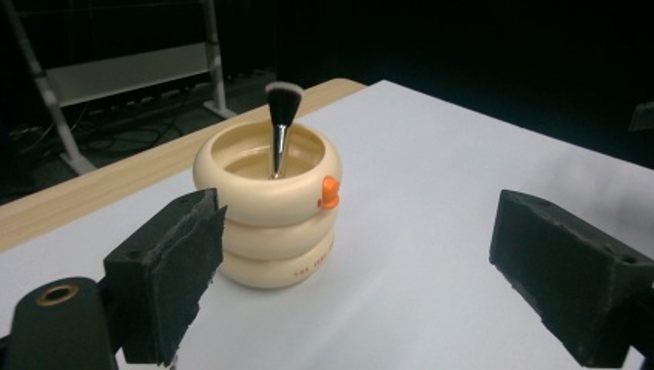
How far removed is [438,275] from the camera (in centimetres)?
28.2

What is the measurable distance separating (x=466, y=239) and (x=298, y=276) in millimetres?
170

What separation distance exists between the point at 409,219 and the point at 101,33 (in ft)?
5.621

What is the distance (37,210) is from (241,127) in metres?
0.246

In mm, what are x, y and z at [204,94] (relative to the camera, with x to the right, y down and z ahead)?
(-765, -565, 2105)

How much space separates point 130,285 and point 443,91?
0.976m

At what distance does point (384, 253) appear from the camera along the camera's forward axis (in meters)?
0.296

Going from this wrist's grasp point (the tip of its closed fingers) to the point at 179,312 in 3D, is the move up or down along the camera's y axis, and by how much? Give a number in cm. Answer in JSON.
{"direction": "down", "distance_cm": 2.1}

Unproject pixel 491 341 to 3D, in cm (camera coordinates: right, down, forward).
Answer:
(11.9, 11.3, 23.9)

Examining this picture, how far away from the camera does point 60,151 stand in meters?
1.516

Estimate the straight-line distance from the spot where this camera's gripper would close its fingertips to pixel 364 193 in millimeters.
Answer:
250

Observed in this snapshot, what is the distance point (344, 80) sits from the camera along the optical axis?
0.667m

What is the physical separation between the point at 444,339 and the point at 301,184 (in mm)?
152

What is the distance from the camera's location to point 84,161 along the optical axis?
1425mm

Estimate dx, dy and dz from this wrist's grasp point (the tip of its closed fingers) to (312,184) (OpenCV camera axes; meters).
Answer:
(-0.019, -0.007, 0.099)

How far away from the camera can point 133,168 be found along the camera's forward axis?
1.298ft

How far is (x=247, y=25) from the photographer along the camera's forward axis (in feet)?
7.110

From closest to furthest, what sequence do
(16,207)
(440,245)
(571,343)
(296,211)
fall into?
1. (571,343)
2. (296,211)
3. (440,245)
4. (16,207)

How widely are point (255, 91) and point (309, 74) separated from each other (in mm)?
721

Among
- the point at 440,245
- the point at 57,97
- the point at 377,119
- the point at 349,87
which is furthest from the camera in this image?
the point at 57,97

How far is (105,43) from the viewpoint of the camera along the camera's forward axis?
1.496 meters

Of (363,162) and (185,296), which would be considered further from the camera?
(363,162)

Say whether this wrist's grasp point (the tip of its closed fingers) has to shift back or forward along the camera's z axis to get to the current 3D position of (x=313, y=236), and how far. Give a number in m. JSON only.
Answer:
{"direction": "forward", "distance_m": 0.125}

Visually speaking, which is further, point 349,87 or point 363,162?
point 349,87

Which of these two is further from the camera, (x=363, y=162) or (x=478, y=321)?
(x=363, y=162)

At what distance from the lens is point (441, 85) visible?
0.922 meters

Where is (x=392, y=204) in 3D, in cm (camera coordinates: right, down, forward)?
(7.0, 2.1, 34.9)
